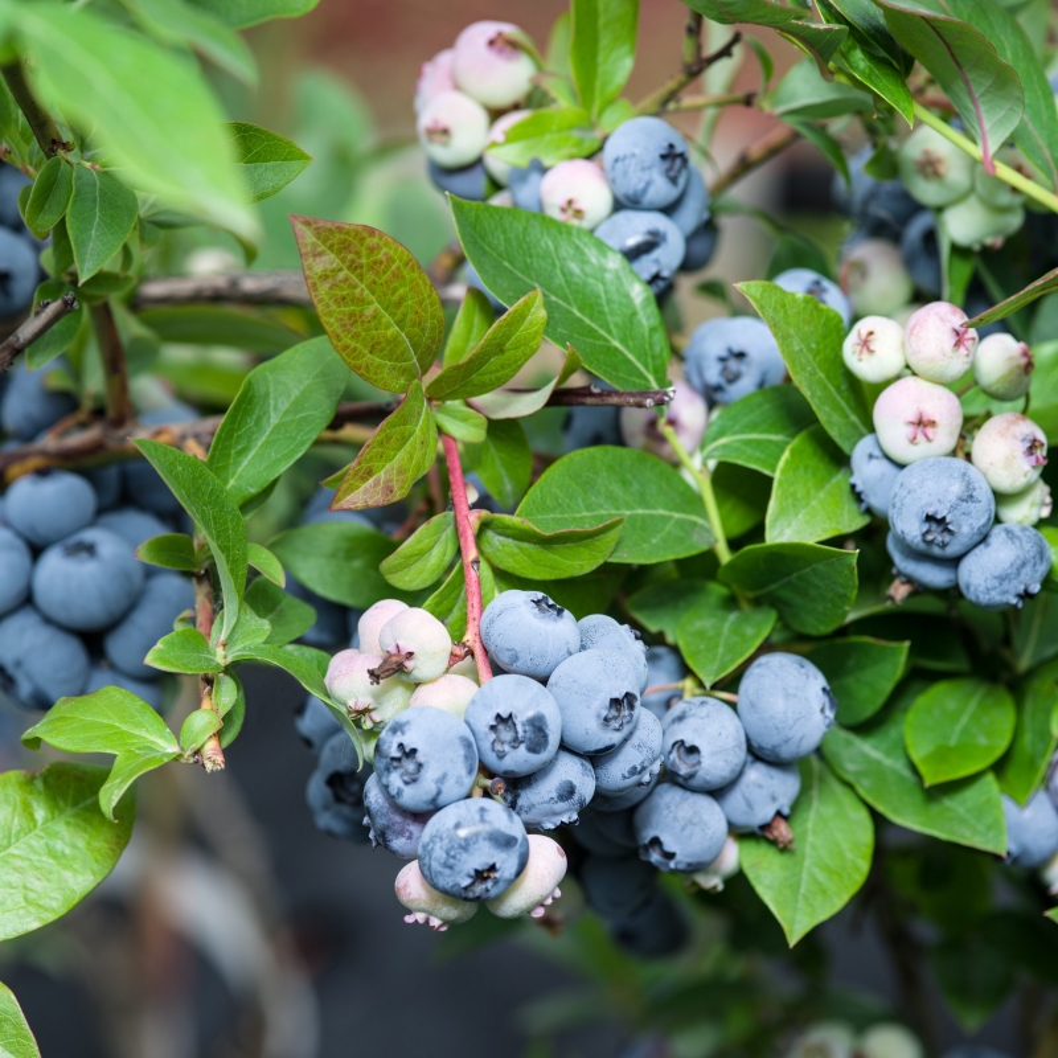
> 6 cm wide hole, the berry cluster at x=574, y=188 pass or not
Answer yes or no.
Yes.
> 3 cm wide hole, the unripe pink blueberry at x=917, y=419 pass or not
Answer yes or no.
Yes.
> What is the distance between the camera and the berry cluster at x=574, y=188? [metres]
About 0.287 m from the camera.
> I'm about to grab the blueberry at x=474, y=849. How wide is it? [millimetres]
Maybe 14 mm.
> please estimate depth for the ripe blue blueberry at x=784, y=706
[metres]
Somewhere near 0.258 m.
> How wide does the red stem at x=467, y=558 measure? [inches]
0.1 in or so.
